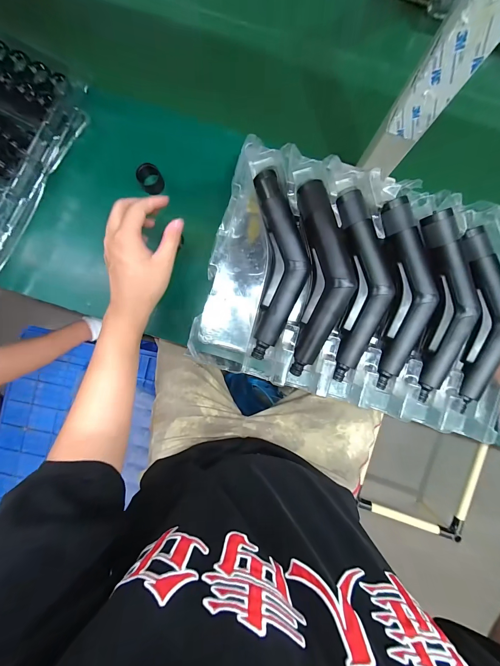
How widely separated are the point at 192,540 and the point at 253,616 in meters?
0.079

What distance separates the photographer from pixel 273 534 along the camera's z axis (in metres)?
0.275

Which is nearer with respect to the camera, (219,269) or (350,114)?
(219,269)

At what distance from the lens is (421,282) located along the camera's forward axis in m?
0.325

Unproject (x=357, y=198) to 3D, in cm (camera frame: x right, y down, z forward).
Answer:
(12.6, -15.9, 32.3)

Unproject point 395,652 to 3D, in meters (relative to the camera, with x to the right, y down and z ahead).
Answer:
(0.103, 0.226, 0.194)

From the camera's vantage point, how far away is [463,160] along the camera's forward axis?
0.505 meters

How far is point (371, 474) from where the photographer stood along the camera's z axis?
4.055 ft

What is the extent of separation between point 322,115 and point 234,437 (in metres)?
0.541

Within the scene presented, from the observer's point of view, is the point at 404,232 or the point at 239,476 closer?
the point at 404,232

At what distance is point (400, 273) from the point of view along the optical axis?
0.329 meters

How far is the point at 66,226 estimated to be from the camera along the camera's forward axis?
449 mm

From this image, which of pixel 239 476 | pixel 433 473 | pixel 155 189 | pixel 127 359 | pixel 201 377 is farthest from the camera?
pixel 433 473

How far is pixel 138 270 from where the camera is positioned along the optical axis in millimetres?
303

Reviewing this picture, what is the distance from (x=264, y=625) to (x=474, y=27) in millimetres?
450

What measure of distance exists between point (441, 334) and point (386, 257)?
11.4 centimetres

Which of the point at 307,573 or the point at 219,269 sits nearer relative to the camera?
the point at 307,573

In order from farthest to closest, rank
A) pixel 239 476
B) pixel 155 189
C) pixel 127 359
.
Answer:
pixel 155 189 > pixel 239 476 > pixel 127 359

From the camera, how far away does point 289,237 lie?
32.7cm

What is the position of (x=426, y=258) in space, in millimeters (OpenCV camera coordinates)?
(207, -87, 321)

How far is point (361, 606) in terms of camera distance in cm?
22.2

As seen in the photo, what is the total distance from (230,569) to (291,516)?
0.319 ft

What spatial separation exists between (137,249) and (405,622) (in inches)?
16.32
